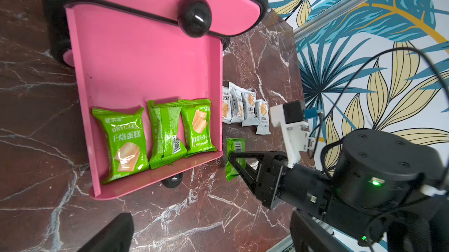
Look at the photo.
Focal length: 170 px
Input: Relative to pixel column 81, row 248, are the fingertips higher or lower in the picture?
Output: higher
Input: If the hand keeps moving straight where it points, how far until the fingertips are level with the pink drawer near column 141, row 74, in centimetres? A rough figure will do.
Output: 14 centimetres
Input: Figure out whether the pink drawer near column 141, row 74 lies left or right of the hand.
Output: left
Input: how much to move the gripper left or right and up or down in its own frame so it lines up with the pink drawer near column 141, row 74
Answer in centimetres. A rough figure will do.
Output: 8 centimetres to the left, then 5 centimetres up
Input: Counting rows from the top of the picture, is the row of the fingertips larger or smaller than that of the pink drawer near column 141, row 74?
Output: larger
